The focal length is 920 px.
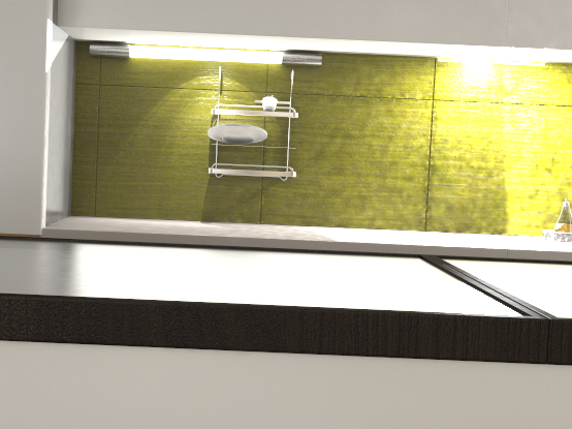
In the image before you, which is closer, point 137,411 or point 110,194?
point 137,411

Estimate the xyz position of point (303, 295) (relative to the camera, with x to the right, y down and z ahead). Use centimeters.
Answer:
(2, 10, 120)

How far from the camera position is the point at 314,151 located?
2.88 m

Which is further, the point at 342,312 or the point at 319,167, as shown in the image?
the point at 319,167

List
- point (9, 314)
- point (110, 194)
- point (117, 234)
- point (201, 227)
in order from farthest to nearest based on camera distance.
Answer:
1. point (110, 194)
2. point (201, 227)
3. point (117, 234)
4. point (9, 314)

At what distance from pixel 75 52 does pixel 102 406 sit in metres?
1.93

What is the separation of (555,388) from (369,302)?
0.24 metres

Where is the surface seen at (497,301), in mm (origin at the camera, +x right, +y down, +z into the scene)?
(279, 115, 1238)

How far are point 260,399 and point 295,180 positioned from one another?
1835mm

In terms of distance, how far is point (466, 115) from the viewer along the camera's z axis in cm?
291

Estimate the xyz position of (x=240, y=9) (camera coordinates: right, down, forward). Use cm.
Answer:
(-13, -56, 251)

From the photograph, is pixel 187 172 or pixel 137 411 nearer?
pixel 137 411

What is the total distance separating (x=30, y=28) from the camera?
234cm

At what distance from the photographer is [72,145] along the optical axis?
9.26ft

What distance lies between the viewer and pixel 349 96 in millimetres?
2882

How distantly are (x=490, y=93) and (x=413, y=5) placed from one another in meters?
0.51

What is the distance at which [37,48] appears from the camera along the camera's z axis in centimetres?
235

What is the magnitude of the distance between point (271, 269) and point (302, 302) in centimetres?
31

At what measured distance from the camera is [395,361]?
42.8 inches

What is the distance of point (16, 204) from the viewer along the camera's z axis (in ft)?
7.78

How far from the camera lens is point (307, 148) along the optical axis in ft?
9.45

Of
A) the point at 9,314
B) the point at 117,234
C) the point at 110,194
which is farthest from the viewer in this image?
the point at 110,194

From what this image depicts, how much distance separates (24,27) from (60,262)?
115 centimetres
